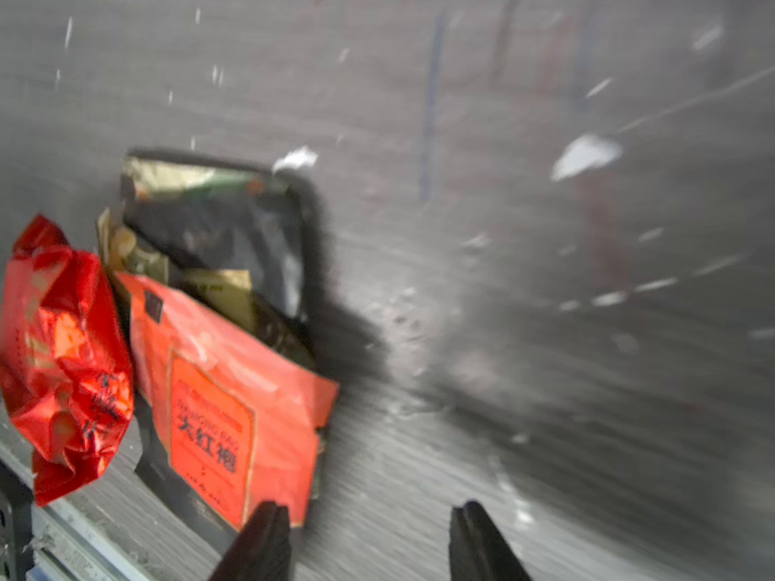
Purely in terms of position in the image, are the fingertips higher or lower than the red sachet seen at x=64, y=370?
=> Lower.
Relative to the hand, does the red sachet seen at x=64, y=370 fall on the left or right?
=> Left.
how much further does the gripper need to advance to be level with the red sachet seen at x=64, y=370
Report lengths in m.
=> 0.056 metres.
